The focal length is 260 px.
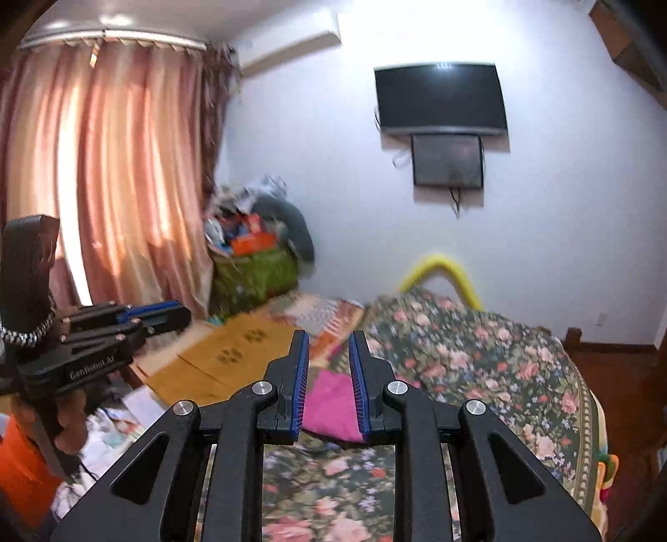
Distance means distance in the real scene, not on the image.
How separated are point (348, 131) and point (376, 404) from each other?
1668 millimetres

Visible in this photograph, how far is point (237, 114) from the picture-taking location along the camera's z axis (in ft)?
5.776

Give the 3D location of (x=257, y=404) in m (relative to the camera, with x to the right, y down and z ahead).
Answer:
(-0.021, 0.039, 0.069)

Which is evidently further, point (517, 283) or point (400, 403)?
point (517, 283)

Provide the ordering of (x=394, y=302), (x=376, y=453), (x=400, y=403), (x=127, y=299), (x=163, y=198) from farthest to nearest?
(x=163, y=198) → (x=127, y=299) → (x=394, y=302) → (x=376, y=453) → (x=400, y=403)

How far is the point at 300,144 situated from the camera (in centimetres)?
161.1

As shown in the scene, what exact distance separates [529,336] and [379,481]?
58.7cm

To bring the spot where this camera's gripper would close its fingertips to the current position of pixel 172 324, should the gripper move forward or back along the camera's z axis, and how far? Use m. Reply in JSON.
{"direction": "forward", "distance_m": 0.039}

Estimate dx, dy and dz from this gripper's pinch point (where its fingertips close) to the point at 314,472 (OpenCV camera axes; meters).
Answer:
(-0.022, 0.309, 0.226)

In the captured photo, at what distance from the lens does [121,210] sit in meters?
1.151

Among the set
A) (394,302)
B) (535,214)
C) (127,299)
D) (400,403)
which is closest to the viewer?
(400,403)

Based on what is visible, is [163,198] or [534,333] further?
[163,198]

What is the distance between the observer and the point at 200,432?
0.198 feet

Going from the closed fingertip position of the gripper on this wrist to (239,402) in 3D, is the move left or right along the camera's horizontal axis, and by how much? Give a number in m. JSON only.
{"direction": "left", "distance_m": 0.028}

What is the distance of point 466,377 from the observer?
54.4 centimetres

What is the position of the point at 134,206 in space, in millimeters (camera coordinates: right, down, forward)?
(-1180, -431, 1216)

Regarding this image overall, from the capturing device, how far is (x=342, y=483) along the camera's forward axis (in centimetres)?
29.4

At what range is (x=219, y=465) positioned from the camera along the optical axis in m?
0.046

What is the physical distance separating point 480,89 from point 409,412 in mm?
1582

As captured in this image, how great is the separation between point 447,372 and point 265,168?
1.805 meters

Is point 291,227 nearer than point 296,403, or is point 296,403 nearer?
point 296,403

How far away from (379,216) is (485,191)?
0.673 metres

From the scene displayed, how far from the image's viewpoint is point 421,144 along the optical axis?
3.961 ft

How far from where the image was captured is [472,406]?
64 mm

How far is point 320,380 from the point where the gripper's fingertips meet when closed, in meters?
0.495

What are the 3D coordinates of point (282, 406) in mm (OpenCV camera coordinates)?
(-14, 40, 72)

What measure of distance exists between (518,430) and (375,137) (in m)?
1.550
